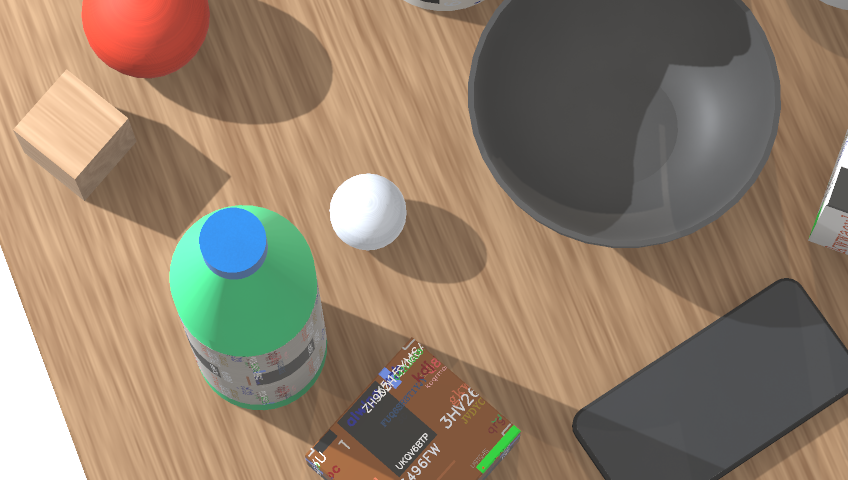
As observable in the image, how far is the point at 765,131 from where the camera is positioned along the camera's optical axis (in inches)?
57.71

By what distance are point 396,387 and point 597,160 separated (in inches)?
6.54

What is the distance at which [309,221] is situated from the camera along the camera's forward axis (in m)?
1.505

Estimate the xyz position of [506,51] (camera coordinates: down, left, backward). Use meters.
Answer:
(-0.098, -0.043, -1.494)

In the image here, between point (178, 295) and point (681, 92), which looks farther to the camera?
point (681, 92)

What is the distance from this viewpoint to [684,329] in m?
1.490

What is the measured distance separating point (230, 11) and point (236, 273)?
29.4cm

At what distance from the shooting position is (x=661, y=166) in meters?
1.508

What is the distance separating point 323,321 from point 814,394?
0.841 feet

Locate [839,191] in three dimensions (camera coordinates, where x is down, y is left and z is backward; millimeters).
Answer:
(-24, -208, -1434)

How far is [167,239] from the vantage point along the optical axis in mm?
1503

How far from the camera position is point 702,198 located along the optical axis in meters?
1.484

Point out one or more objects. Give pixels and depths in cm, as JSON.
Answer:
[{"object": "ball", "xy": [368, 212], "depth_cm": 146.5}, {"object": "bottle", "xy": [250, 306], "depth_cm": 131.1}]

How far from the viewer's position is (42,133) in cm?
147.4

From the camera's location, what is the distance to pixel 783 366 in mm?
1476

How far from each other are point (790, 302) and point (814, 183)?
2.70 inches

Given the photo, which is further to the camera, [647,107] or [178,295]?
[647,107]
